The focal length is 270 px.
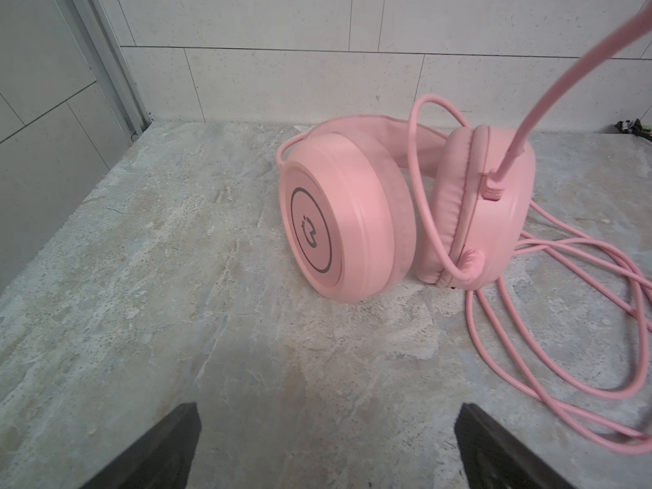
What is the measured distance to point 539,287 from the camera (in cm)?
21.3

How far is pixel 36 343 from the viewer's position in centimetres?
17.8

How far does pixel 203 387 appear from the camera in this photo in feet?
0.526

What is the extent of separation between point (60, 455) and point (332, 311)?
16.6 centimetres

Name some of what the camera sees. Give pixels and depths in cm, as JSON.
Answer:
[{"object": "pink headset", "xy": [346, 220], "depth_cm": 14.5}]

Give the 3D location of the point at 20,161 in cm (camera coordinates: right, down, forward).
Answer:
(-30.3, -7.7, 27.5)

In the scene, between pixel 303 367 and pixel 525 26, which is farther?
pixel 525 26

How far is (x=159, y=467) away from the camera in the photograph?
7.7 centimetres

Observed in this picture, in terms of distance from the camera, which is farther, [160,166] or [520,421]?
[160,166]

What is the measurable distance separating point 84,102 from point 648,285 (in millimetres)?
596

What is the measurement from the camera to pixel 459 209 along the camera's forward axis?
6.19 inches

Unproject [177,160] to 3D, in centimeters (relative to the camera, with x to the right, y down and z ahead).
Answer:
(-17.2, -8.9, 32.2)

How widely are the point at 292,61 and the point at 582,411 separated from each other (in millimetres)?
429

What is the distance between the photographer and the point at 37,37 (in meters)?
0.296

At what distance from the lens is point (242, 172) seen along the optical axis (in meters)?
0.309

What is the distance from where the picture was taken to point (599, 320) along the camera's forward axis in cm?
19.4

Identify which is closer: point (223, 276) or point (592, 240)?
point (223, 276)

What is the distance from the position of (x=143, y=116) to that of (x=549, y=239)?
52.8cm
